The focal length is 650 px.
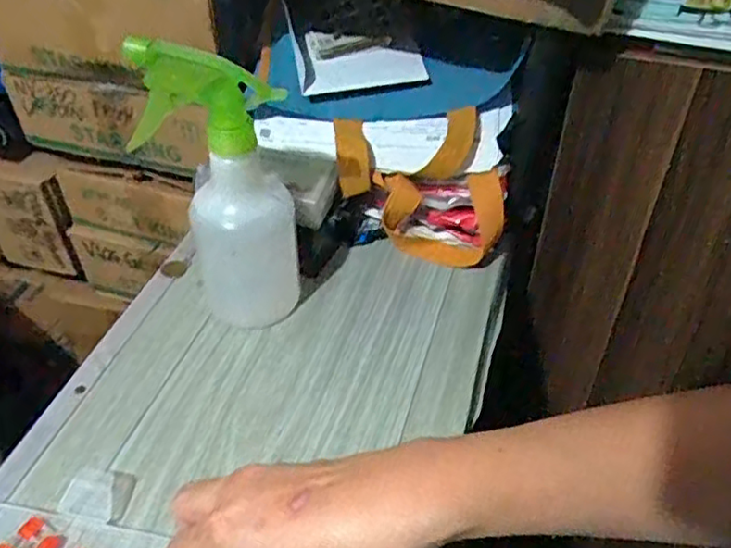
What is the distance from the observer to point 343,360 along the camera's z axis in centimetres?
46.8

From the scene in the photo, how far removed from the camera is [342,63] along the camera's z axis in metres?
0.53

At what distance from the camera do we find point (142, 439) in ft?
1.39

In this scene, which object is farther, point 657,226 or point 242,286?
point 657,226

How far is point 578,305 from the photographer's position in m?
0.69

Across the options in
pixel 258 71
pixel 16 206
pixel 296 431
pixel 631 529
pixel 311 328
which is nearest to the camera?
pixel 631 529

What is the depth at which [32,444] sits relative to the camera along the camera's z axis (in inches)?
16.85

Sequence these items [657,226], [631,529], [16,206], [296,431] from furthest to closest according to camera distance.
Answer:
[16,206]
[657,226]
[296,431]
[631,529]

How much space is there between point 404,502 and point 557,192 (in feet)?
1.35

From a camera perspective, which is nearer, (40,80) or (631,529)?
(631,529)

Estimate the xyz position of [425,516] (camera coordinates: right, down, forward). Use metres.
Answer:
(0.025, 0.100, 0.267)

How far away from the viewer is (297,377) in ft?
1.50

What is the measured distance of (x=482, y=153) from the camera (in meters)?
0.51

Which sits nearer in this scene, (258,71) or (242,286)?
(242,286)

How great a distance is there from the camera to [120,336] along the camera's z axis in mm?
478

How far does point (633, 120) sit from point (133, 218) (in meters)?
0.60

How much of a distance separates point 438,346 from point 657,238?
0.963ft

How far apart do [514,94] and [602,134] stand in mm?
91

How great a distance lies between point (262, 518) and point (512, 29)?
0.36 meters

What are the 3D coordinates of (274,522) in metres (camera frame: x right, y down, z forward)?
(-0.038, 0.104, 0.276)

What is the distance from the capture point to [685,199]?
1.923ft

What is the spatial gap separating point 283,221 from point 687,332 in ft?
1.55

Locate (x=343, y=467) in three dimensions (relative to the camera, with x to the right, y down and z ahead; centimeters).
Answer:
(-1.0, 8.6, 29.1)
